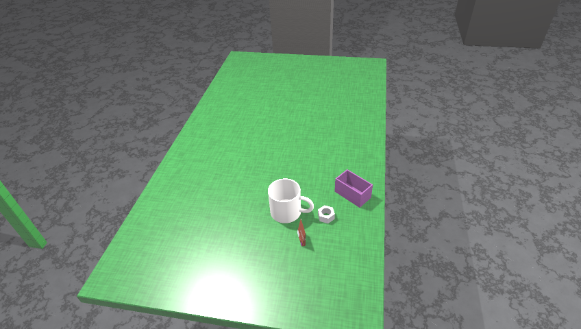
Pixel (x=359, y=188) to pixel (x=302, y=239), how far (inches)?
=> 9.2
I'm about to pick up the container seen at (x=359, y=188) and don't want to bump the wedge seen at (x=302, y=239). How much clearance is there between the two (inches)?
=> 6.3
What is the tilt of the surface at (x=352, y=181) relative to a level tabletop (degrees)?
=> 89
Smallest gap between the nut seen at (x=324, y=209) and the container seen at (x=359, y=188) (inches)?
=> 2.4
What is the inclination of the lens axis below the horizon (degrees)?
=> 42
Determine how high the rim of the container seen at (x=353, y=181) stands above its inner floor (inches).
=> 1.9
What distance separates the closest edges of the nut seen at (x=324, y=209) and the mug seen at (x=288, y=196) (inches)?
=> 0.7
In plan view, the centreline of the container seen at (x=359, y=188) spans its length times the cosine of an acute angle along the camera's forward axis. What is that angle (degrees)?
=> 43
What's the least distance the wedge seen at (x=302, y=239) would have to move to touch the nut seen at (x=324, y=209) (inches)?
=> 2.2
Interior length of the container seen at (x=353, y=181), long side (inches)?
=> 3.1
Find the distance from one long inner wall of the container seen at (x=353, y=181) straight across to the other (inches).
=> 1.7
